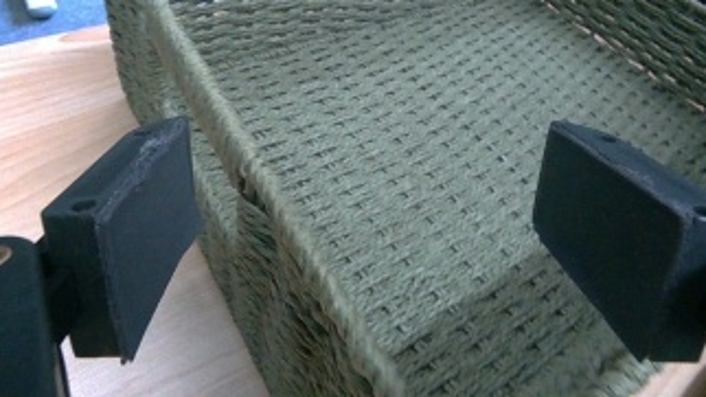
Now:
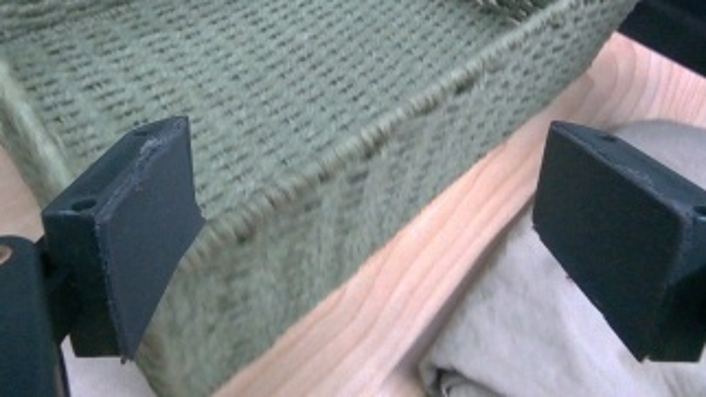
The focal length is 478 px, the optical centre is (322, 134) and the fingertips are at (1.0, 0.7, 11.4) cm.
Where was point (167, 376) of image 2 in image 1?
out of view
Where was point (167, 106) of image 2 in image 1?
[329, 166]
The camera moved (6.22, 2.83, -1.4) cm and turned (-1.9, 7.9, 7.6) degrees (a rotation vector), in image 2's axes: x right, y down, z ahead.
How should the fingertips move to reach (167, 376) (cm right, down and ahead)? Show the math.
Match in image 1: out of view, so can't triangulate
Estimated depth ≈ 14.4 cm
Right of the camera = (x - centre x) * depth / focal length = (167 - 322) * 14.4 / 478 = -4.7 cm
Down from the camera = (y - centre y) * depth / focal length = (376 - 134) * 14.4 / 478 = 7.3 cm
From the fingertips = (right, down, depth) - fingertips = (-4.7, 7.3, 14.4) - (1.0, 0.7, 11.4) = (-5.7, 6.6, 3.0) cm
Is that point where the fingertips would close? no
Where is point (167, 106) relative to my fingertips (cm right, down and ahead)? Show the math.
Match in image 1: (329, 166)
Lens distortion: small
Without the rotation = (329, 166) rotated by (1.9, -7.9, -7.6) degrees = (266, 153)
Shift in x = 266 - 167 = 99 px
Pixels from centre = 266 - 322 = -56 px
Depth = (focal length * move right - pixels from centre * move ahead) / shift = (478 * 6.22 - (-56) * (-1.4)) / 99 = (2973.16 - 78.4) / 99 = 2894.76 / 99 = 29.2 cm
Right of the camera = (x - centre x) * depth / focal length = (167 - 322) * 29.2 / 478 = -9.5 cm
Down from the camera = (y - centre y) * depth / focal length = (106 - 134) * 29.2 / 478 = -1.7 cm
From the fingertips = (right, down, depth) - fingertips = (-9.5, -1.7, 29.2) - (1.0, 0.7, 11.4) = (-10.5, -2.4, 17.8) cm
Is that point where the fingertips would close? no
